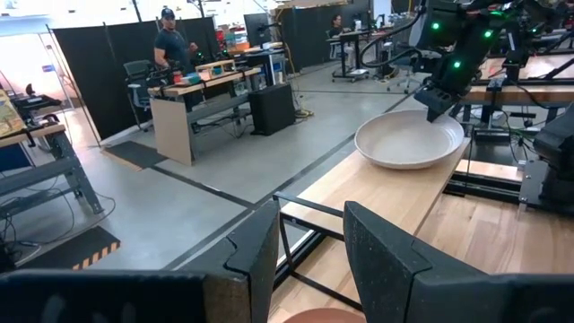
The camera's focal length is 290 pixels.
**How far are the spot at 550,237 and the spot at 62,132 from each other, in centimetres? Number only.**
301.1

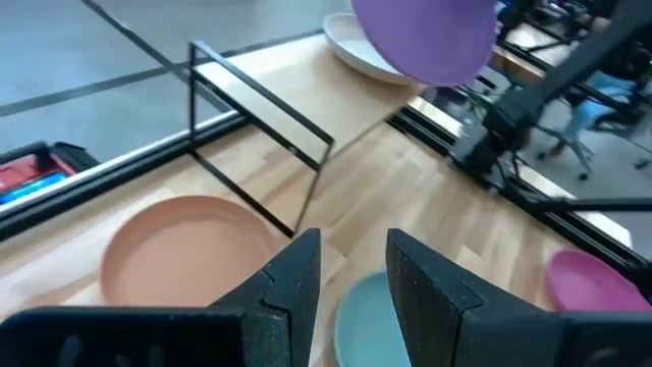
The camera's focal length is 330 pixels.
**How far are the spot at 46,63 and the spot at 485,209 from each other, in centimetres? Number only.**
223.3

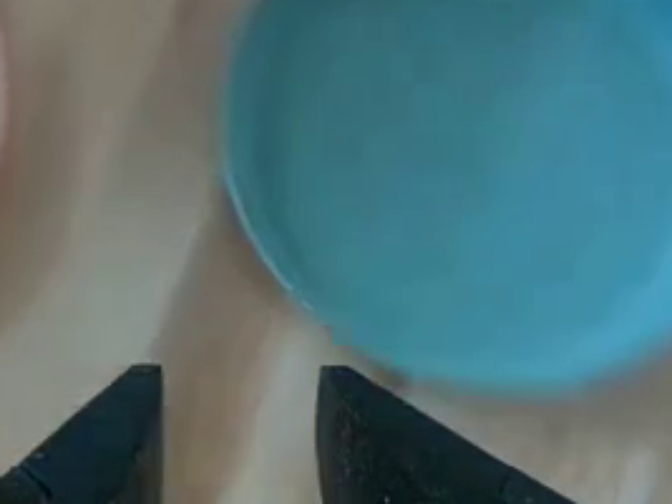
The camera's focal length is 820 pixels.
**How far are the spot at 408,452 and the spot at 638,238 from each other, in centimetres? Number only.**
25.9

